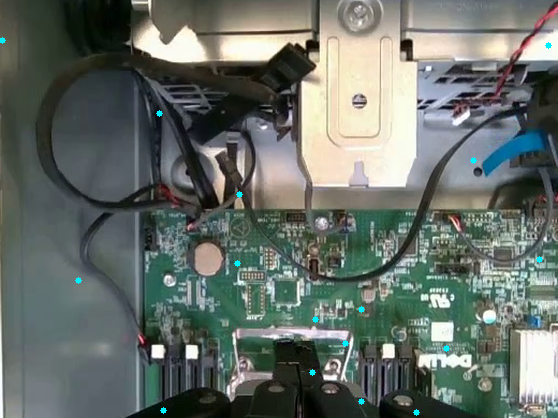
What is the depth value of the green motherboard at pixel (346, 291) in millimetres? 260 millimetres from the camera.
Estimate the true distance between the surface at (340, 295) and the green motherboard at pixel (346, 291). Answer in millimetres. That's roughly 4 millimetres.
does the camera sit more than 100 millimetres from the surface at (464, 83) yes
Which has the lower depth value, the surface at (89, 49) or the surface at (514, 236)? Should be the surface at (89, 49).
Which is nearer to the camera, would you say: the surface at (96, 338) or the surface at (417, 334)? The surface at (96, 338), it seems.
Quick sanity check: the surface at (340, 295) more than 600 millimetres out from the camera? no
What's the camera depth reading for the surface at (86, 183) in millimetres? It's 189 millimetres away.
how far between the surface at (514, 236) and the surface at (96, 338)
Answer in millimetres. Around 244 millimetres, point to point.
